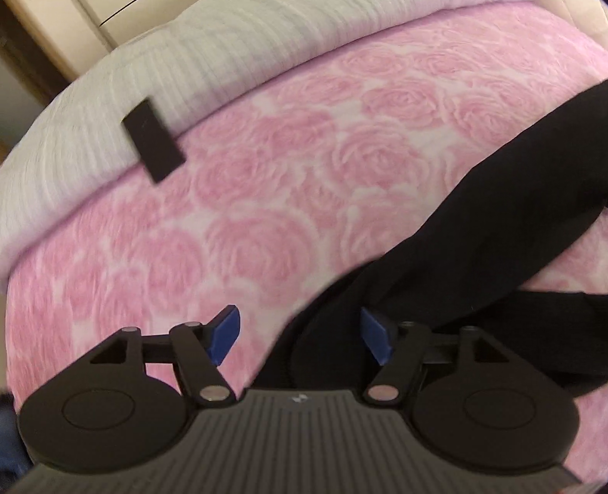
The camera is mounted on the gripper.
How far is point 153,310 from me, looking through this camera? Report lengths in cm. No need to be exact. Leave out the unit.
34
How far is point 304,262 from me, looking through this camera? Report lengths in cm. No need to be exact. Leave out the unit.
31
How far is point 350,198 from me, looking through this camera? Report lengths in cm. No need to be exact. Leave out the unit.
33
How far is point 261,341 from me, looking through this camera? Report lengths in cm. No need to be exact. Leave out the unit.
28
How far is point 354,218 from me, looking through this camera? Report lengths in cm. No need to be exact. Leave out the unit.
32
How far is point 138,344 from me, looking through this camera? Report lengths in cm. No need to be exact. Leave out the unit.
8
